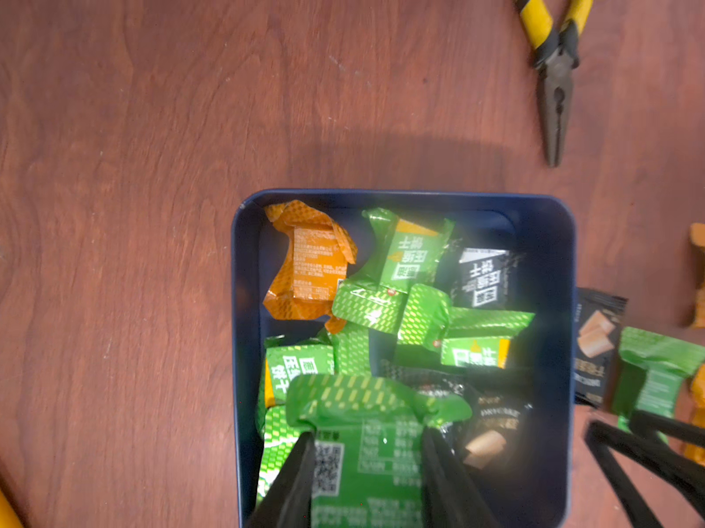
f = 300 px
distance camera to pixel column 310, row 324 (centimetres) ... 20.4
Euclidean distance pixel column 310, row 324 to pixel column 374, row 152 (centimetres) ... 12.1
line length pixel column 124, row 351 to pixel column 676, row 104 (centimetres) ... 44.2
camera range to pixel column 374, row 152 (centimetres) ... 20.8
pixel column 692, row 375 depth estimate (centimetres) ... 22.3
